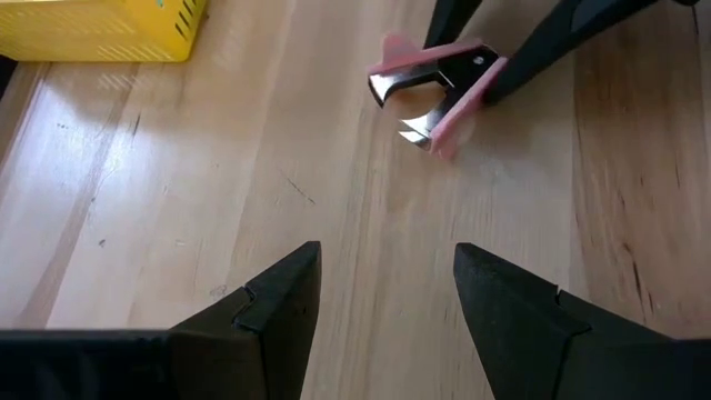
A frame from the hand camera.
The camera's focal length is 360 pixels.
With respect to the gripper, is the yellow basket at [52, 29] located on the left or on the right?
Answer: left
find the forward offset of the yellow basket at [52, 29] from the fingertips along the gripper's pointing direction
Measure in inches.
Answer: 3.8 inches
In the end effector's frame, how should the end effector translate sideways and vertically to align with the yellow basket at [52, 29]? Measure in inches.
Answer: left: 6.3 inches, up: 3.0 inches
